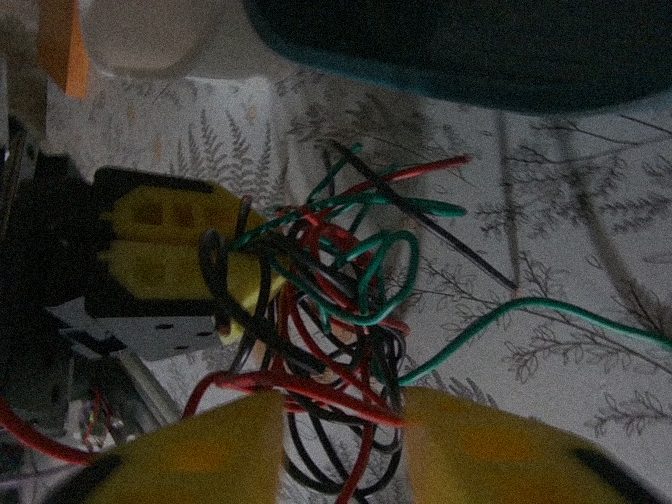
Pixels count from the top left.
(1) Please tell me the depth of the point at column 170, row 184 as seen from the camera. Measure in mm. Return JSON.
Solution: {"value_mm": 145}
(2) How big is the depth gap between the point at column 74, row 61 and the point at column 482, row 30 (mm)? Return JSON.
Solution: {"value_mm": 257}
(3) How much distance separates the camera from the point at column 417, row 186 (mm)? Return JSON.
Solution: {"value_mm": 173}
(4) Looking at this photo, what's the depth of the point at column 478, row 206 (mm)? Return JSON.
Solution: {"value_mm": 156}
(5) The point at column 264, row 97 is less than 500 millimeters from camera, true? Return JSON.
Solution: {"value": true}
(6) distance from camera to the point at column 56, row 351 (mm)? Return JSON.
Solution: {"value_mm": 127}
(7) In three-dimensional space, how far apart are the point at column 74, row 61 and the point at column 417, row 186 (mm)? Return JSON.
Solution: {"value_mm": 411}
